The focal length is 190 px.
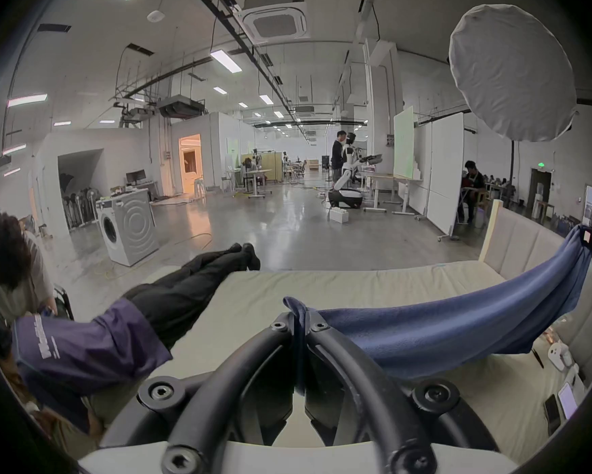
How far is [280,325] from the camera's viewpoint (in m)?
0.092

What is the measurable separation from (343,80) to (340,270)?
672.8 cm

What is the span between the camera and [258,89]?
18.355 feet

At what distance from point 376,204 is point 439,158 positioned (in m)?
1.627

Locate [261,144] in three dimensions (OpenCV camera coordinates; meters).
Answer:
(-1.312, -3.496, 6.745)

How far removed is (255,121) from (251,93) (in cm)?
118.2

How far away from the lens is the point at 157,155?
5.345 metres

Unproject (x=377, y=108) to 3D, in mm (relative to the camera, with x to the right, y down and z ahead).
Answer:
(2364, -3711, 4442)

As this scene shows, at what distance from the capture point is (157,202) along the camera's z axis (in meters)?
5.307

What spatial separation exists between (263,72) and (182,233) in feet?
15.287

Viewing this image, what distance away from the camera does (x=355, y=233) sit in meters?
2.633

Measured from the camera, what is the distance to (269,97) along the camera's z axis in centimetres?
590.6

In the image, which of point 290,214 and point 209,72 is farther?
point 209,72

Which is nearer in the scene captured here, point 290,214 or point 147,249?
point 147,249

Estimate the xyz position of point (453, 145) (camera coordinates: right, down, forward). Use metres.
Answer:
(2.172, -1.231, 1.860)

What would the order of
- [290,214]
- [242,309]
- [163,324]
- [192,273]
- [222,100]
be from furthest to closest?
[222,100] → [290,214] → [192,273] → [242,309] → [163,324]

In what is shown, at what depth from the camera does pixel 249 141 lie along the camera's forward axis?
21.586ft

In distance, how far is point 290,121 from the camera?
638.8 centimetres

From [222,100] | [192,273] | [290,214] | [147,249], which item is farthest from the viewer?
[222,100]

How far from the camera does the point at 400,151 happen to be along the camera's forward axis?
11.597 feet

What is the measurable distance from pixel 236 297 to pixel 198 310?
0.164 metres

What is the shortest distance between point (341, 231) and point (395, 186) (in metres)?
3.149

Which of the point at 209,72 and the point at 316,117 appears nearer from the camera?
the point at 209,72
